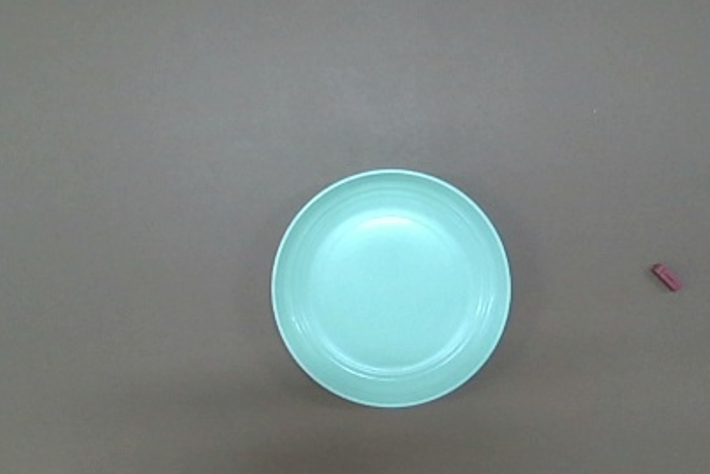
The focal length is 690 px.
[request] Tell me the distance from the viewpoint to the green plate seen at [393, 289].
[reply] Its depth is about 58.5 centimeters.
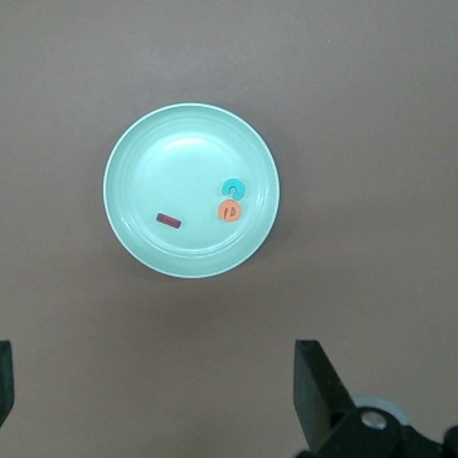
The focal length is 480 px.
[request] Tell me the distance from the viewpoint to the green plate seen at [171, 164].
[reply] Its depth is about 55.5 centimeters.
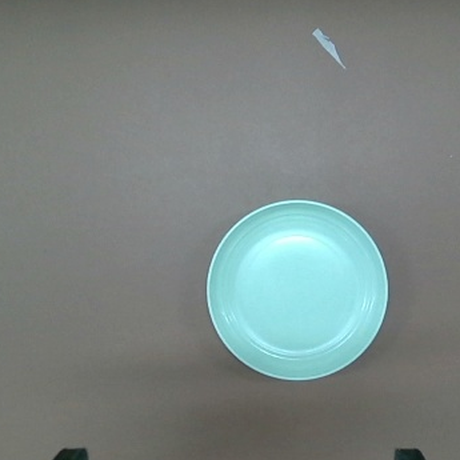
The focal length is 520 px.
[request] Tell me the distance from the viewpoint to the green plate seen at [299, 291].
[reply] Its depth is about 58.5 centimeters.
